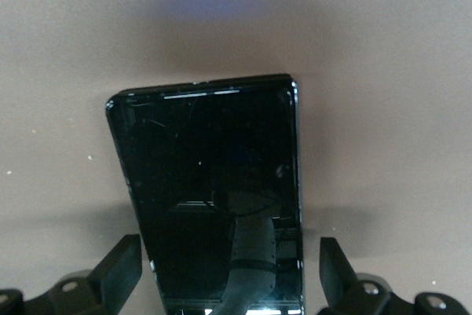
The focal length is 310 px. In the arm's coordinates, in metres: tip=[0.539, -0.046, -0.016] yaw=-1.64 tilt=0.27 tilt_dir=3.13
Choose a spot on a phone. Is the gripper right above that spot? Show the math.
Phone: pixel (208, 149)
Where the gripper would land: (233, 243)
Error right in the image ≈ -0.007 m
Error up in the image ≈ 0.067 m
Image right, in the arm's axes = (cos(yaw), sin(yaw)) = (cos(-1.64), sin(-1.64)) = (-0.069, -0.998)
Image up, in the arm's axes = (-sin(yaw), cos(yaw)) = (0.998, -0.069)
Move = error right × image right + error up × image up = -0.007 × (-0.069, -0.998) + 0.067 × (0.998, -0.069) = (0.067, 0.002) m
Goal = tip + move = (0.539, -0.046) + (0.067, 0.002) = (0.606, -0.044) m
Length of the move = √(0.067² + 0.002²) = 0.067 m
Lined up (within 0.02 m)? 0.067 ≥ 0.02, so no
